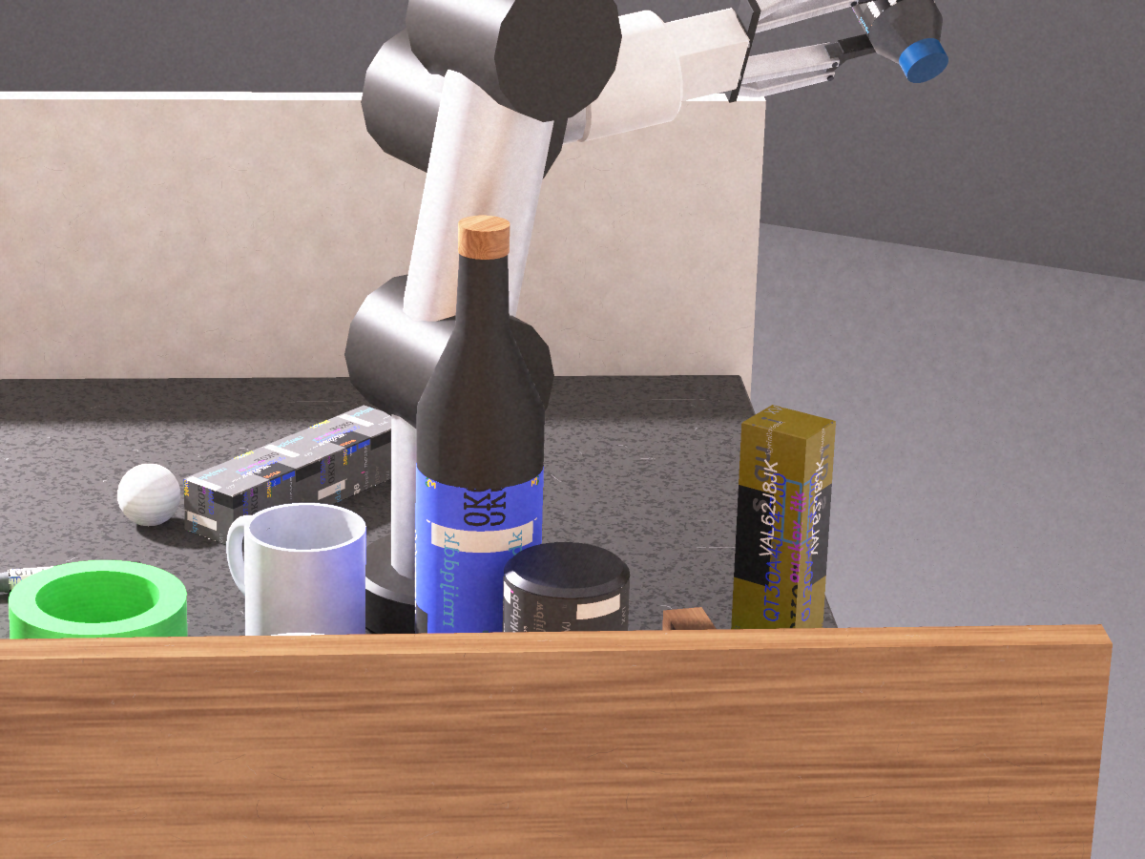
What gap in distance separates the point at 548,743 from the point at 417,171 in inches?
41.01

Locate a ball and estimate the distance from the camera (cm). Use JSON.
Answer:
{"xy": [149, 494], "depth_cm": 207.3}

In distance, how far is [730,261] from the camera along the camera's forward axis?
7.801ft

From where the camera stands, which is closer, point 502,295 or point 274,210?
point 502,295

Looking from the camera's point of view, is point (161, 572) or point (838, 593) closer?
point (161, 572)

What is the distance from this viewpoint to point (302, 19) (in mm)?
5168

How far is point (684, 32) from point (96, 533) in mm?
526

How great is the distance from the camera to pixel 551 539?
209.5cm

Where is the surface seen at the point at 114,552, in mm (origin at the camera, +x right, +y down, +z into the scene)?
(-309, 83, 2056)

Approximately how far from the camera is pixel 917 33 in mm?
2010

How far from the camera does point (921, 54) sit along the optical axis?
6.576ft

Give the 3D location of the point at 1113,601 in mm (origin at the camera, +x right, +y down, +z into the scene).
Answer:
(644, 205, 3643)

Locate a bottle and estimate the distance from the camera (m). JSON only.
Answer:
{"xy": [476, 449], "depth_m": 1.781}

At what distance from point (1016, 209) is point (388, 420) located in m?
2.751

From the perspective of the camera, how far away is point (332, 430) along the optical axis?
2.165 metres

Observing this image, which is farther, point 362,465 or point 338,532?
point 362,465

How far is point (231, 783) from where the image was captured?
1342 millimetres

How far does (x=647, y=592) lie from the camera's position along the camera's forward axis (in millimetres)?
2020

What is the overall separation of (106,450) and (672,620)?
50.4 cm
